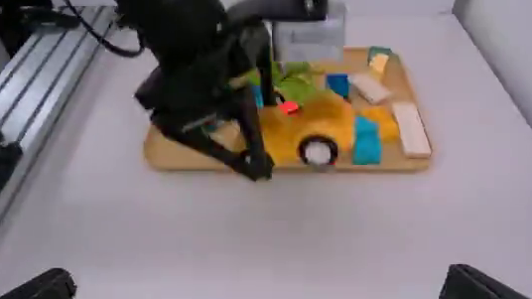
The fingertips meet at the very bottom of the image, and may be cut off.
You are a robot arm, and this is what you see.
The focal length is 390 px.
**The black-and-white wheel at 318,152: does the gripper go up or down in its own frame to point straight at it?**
Down.

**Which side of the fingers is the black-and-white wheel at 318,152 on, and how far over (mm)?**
74 millimetres to the right.

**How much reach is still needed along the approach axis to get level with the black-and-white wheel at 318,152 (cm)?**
Approximately 36.6 centimetres.

